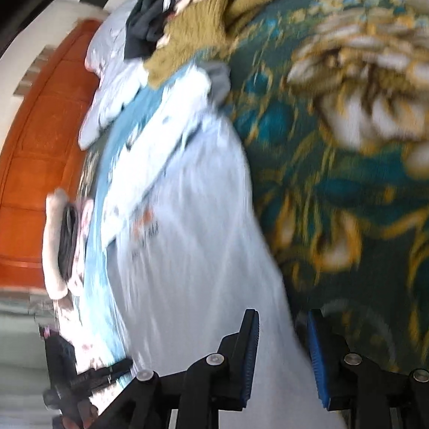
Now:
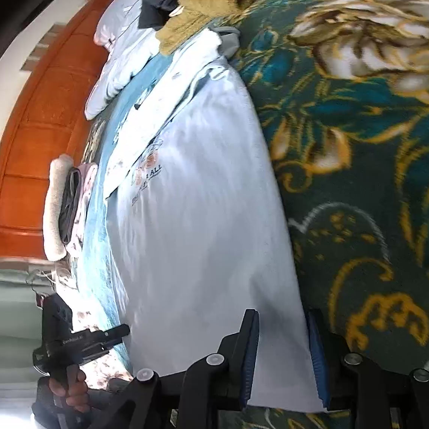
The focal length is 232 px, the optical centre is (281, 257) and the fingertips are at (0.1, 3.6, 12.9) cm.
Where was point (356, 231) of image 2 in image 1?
[366, 332]
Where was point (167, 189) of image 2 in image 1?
[167, 256]
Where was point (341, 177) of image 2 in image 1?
[351, 275]
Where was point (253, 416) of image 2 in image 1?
out of view
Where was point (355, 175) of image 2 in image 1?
[365, 274]
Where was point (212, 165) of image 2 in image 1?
[213, 239]
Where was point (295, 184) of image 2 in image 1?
[303, 277]
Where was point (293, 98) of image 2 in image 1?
[295, 169]
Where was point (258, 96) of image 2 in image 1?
[256, 160]
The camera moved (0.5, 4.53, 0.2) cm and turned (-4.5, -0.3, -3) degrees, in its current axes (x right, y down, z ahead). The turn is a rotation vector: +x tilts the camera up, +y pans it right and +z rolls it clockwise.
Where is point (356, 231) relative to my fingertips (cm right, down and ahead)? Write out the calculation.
Same point in image 1: (366, 332)
Lens distortion: too large to triangulate
Estimated depth ≈ 11.1 cm
Right of the camera ≈ 3.8 cm
Down from the camera ≈ -1.3 cm
From the fingertips = (right, down, depth) - fingertips = (3.8, -1.3, 11.1) - (0.1, 3.6, 12.9) = (3.7, -4.9, -1.8) cm
Between the fingers? no
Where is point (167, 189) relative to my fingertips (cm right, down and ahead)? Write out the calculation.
Same point in image 1: (167, 256)
Lens distortion: too large to triangulate
Estimated depth ≈ 21.0 cm
Right of the camera ≈ -11.8 cm
Down from the camera ≈ -6.9 cm
From the fingertips = (right, down, depth) - fingertips = (-11.8, -6.9, 21.0) - (0.1, 3.6, 12.9) = (-11.9, -10.5, 8.1) cm
Between the fingers? no
